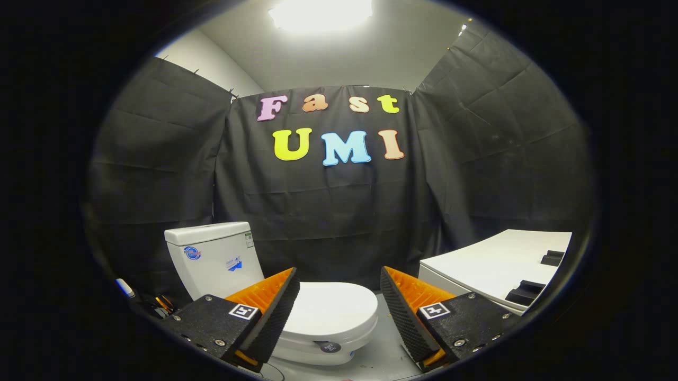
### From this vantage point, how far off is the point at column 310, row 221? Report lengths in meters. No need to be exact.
1.20

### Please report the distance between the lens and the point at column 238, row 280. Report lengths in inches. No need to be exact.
18

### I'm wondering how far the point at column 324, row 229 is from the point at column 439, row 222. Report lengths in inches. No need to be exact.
32

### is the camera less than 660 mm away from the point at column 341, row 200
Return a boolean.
false

